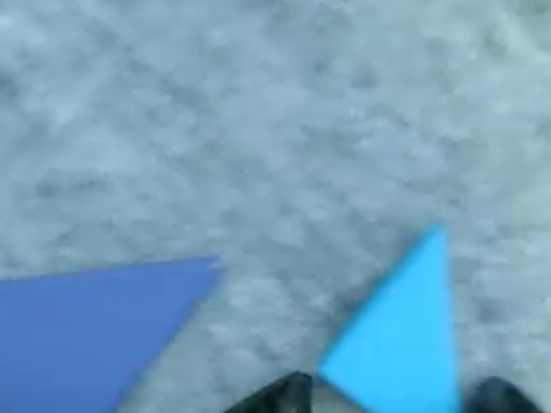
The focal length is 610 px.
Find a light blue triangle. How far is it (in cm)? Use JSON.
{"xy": [389, 360], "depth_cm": 10.9}
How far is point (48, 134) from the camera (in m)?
0.110
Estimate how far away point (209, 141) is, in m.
0.111
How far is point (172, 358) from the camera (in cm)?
11.6
